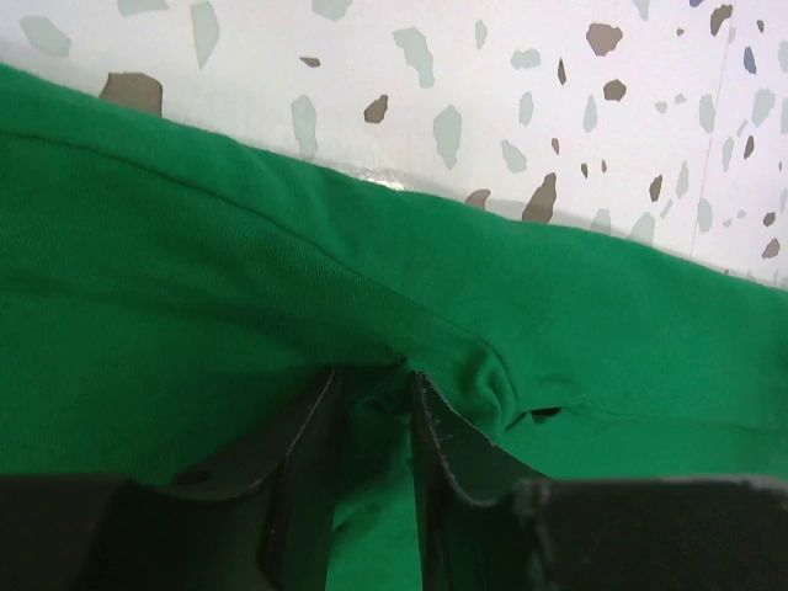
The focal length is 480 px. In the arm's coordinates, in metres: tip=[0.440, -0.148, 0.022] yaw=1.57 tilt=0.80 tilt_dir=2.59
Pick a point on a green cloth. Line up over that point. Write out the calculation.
Green cloth: pixel (223, 248)
Spot straight below the gripper: (373, 377)
Error right in the picture ≈ -0.042 m
Error up in the picture ≈ 0.042 m
Picture right, in the arm's axes = (cos(yaw), sin(yaw)) = (cos(1.57), sin(1.57)) = (0.001, 1.000)
Picture up, in the arm's axes = (-sin(yaw), cos(yaw)) = (-1.000, 0.001)
Move = error right × picture right + error up × picture up = -0.042 × (0.001, 1.000) + 0.042 × (-1.000, 0.001) = (-0.042, -0.042) m
New position = tip + move = (0.440, -0.148) + (-0.042, -0.042) = (0.398, -0.190) m
Distance to move = √((-0.042)² + (-0.042)²) = 0.059 m
Lined up already (within 0.02 m)? 0.059 ≥ 0.02, so no
